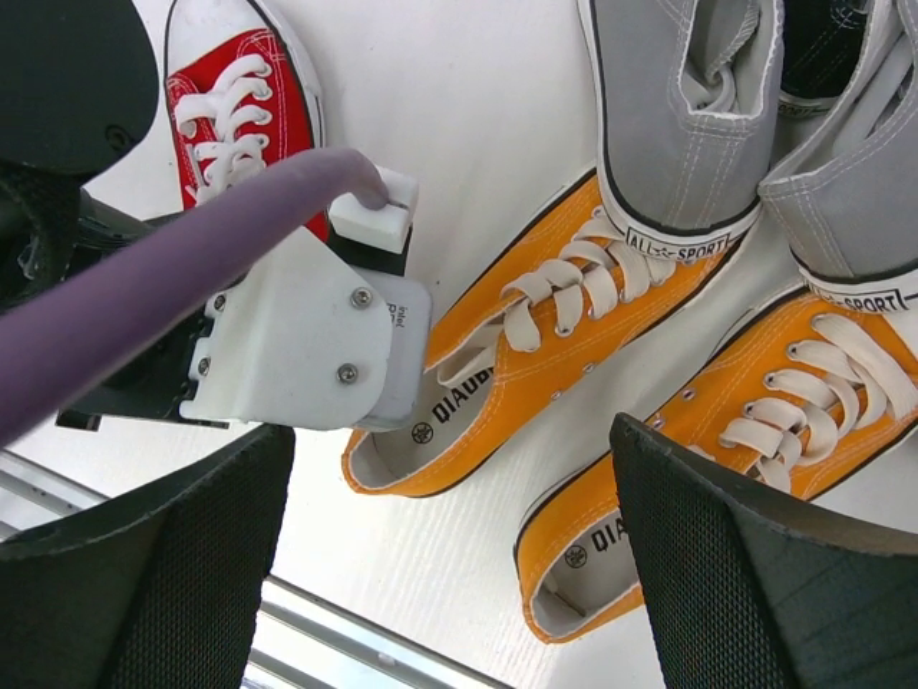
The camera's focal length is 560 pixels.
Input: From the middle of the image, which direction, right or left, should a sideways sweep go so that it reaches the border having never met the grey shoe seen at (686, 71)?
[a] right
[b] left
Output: [b]
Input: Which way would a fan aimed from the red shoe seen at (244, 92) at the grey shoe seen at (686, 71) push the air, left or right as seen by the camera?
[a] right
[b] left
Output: [a]
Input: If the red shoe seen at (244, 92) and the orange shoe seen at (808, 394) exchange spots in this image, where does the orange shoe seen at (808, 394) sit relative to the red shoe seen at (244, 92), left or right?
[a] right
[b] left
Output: [b]
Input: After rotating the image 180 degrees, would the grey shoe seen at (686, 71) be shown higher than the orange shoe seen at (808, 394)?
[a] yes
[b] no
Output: [b]
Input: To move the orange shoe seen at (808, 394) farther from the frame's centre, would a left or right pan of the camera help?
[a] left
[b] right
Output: [a]
